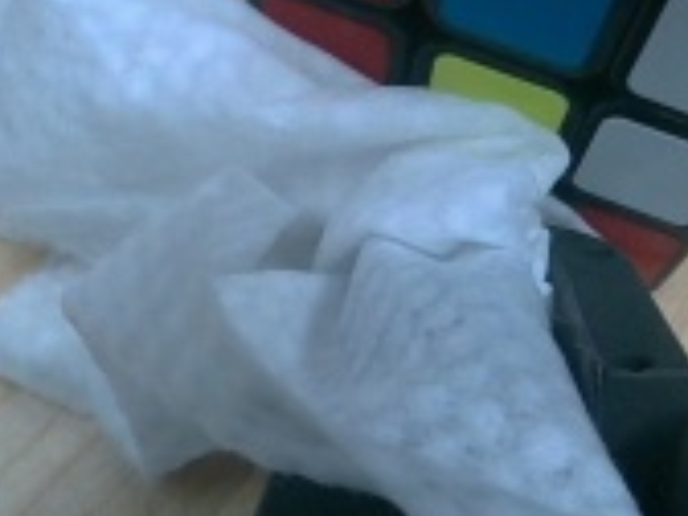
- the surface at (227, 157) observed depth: 0.08 m.
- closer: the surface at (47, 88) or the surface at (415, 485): The surface at (415, 485).
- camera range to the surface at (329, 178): 0.08 m.
